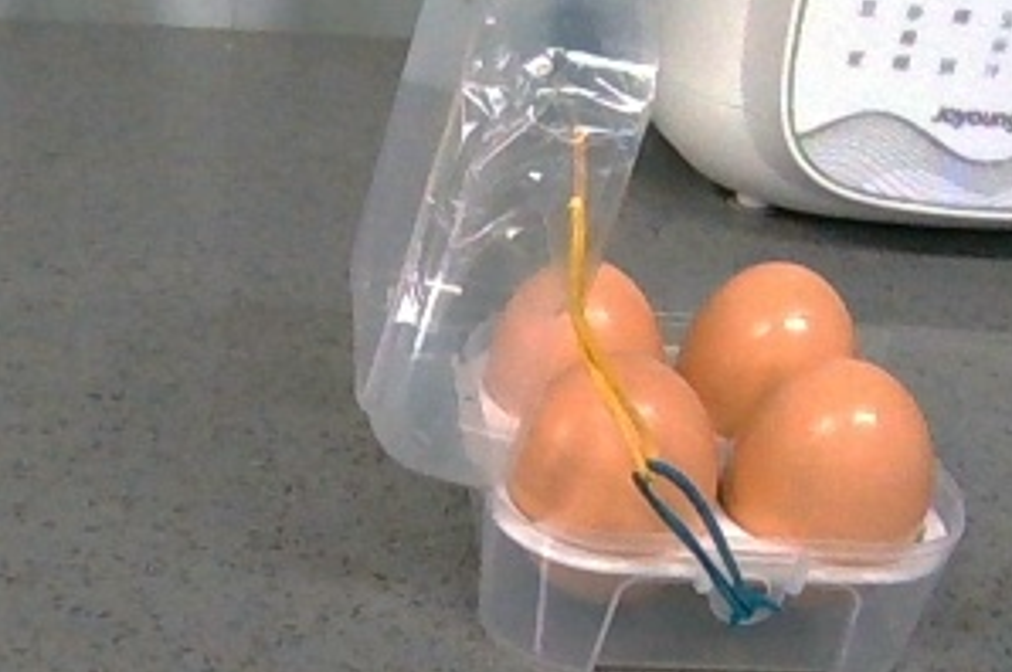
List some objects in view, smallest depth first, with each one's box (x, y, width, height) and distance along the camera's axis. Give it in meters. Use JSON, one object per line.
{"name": "brown egg", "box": [723, 360, 211, 186], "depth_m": 0.265}
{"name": "brown egg", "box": [509, 353, 208, 193], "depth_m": 0.270}
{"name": "brown egg", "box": [676, 261, 180, 177], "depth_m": 0.306}

